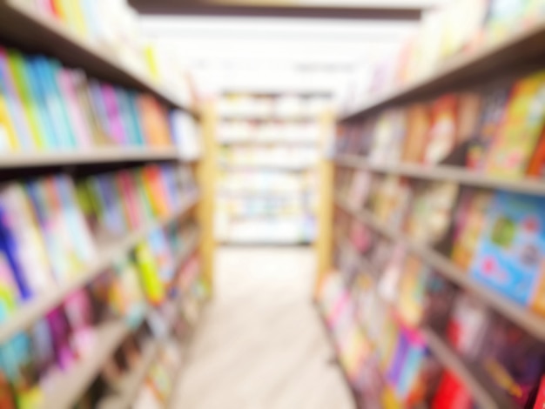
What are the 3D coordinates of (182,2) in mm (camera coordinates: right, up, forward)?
(-641, 1441, 2650)

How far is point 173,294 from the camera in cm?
240

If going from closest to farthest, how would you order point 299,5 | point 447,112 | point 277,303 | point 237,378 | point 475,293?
point 475,293 < point 447,112 < point 237,378 < point 299,5 < point 277,303

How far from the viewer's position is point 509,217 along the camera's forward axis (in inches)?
43.4

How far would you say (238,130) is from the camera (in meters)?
5.27

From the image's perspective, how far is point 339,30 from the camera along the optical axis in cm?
395

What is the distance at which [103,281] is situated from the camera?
4.90 ft

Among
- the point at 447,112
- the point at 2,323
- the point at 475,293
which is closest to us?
the point at 2,323

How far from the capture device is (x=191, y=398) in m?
2.04

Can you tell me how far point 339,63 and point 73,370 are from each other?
16.6 ft

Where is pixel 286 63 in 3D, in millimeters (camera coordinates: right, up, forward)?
(203, 1995, 5250)

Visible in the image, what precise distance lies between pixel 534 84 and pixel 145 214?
1.60 m

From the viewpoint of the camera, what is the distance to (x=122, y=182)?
1.63m

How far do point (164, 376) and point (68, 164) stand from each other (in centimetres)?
117

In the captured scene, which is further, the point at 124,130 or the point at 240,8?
the point at 240,8

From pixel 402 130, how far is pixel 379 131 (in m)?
0.39

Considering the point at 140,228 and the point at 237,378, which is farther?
the point at 237,378

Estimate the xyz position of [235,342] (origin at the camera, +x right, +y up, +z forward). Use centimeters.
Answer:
(-26, -98, 265)

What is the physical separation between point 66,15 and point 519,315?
145 cm

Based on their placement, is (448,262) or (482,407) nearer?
(482,407)

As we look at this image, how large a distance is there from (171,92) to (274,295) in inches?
83.2

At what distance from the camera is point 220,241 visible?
5.37m

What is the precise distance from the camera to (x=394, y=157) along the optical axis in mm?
1892
